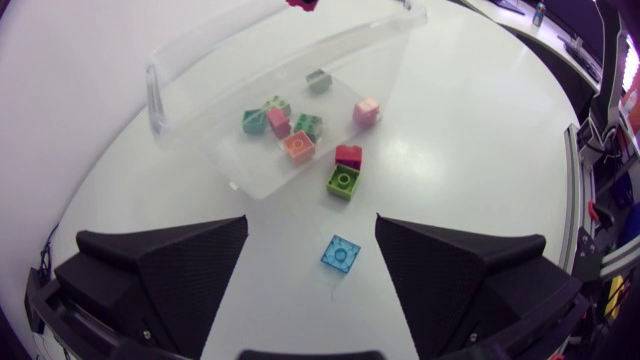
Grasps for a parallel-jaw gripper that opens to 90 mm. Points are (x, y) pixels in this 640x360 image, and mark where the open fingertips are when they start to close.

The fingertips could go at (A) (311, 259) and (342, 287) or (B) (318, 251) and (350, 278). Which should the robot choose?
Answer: B

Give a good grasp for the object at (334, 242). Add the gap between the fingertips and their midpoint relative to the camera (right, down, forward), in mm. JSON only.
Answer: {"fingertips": [[319, 245], [362, 266]], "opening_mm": 54, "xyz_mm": [33, 102, 232]}

